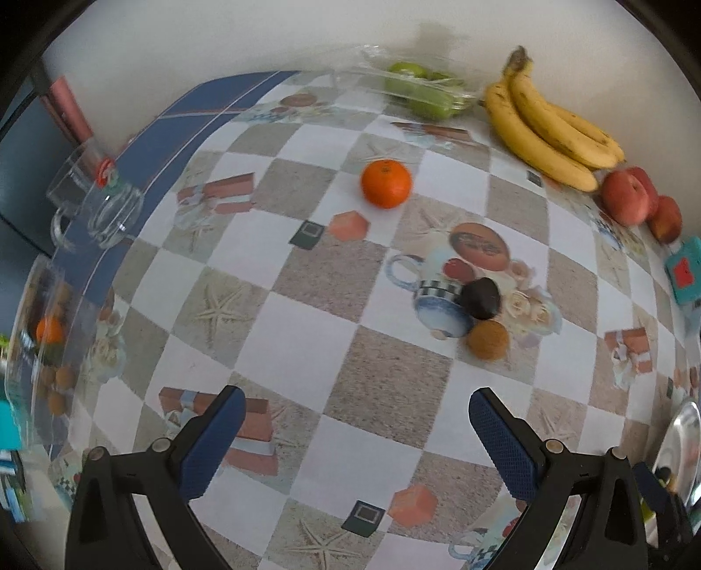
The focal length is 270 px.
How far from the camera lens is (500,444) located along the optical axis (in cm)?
7.7

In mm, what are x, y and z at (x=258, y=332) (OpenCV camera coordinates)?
(-65, 16, 173)

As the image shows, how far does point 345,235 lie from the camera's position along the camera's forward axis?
196mm

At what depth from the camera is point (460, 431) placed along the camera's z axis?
148mm

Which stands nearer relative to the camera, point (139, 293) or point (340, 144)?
point (139, 293)

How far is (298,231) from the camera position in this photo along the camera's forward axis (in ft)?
0.650

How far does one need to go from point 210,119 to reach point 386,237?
0.332 metres

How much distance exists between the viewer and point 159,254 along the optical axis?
198 millimetres

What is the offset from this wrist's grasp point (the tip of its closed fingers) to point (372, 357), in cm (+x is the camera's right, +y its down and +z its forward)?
(1.1, -0.4, 3.6)

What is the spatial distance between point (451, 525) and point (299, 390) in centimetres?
13.7

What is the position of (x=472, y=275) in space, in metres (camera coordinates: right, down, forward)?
(0.086, -0.024, 0.184)

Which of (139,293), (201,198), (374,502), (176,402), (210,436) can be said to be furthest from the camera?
(201,198)

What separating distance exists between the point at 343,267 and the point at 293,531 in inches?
7.32

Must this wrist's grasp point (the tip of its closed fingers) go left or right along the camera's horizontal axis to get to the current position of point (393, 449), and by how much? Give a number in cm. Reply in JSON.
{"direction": "right", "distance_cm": 2.4}

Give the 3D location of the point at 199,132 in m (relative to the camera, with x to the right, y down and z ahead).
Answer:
(-0.215, -0.242, 0.266)

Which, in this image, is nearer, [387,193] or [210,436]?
[210,436]

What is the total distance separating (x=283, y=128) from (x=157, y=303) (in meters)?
0.220

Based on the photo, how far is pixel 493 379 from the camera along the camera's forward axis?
15.8cm

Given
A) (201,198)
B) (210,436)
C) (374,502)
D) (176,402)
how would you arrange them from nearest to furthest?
(210,436)
(374,502)
(176,402)
(201,198)

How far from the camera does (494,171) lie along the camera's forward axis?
217 mm

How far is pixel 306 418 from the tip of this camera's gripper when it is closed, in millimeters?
50

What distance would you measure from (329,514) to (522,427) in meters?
0.128

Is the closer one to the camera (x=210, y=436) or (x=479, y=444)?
(x=210, y=436)

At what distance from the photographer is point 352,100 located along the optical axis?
0.268 meters

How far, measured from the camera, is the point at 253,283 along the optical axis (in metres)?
0.185

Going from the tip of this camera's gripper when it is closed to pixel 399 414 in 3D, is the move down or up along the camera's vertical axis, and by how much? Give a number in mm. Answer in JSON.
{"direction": "down", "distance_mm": 30}

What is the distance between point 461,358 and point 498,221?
0.124 meters
